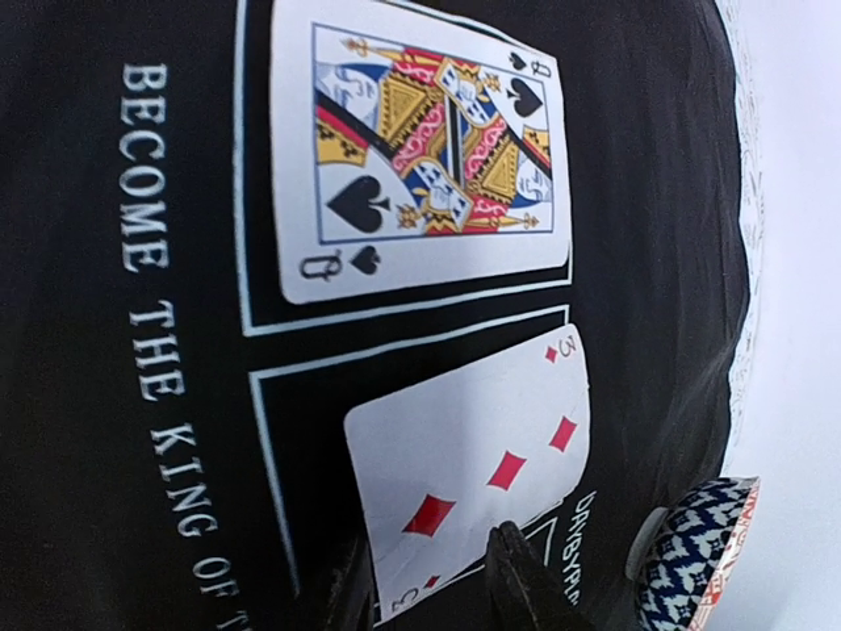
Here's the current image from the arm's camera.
Would lining up on the card at column 477, row 447 mean heading right?
=> yes
What forward distance along the gripper's axis separates the fingertips from the card at column 477, row 447 (inches)? Just the number.
=> 0.9
In the end effector's frame, where vertically is the card at column 477, row 447 compared with the gripper's line of pointing (inches)?
=> 0.4 up
